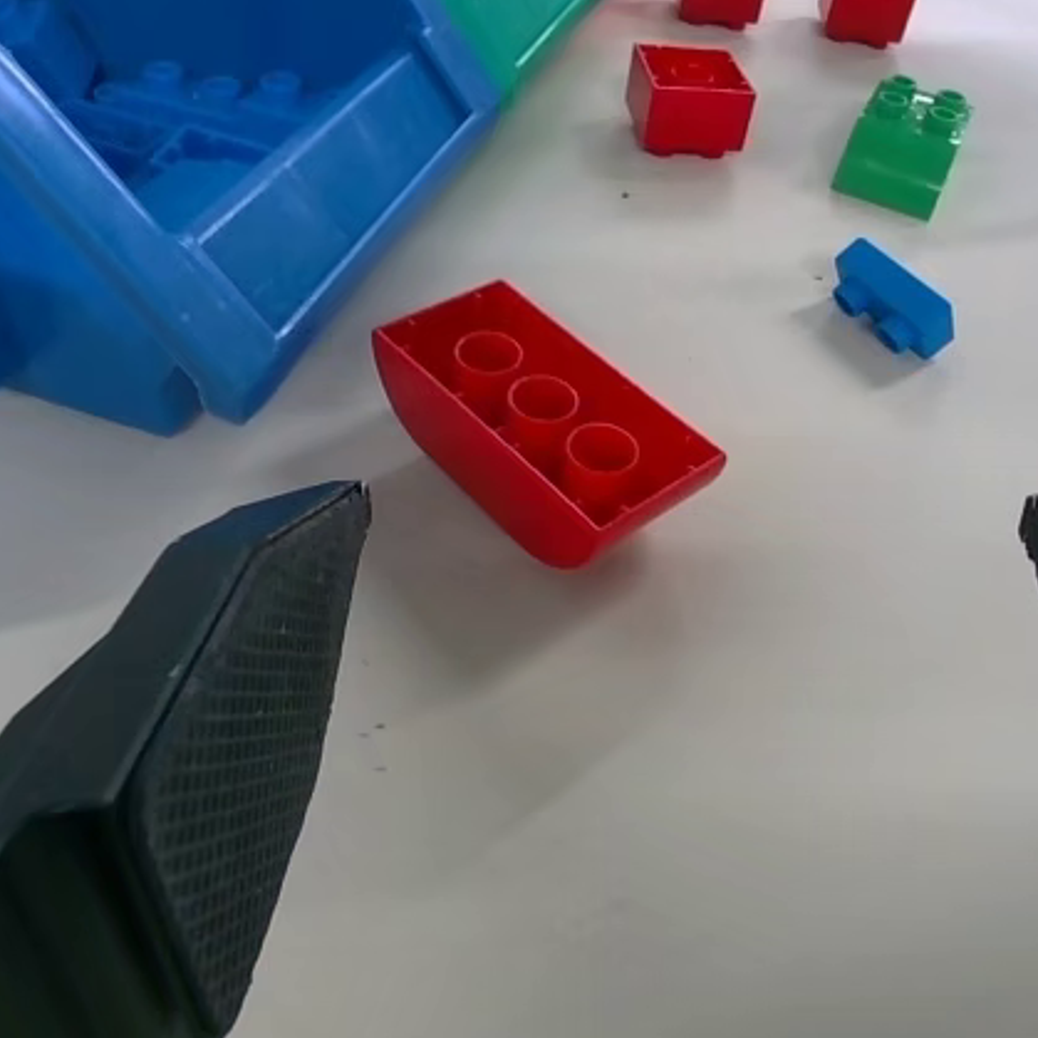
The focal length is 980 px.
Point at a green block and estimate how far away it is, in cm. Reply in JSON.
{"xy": [902, 152], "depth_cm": 28.7}
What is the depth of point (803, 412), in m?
0.214
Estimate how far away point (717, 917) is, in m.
0.132
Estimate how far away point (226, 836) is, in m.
0.067
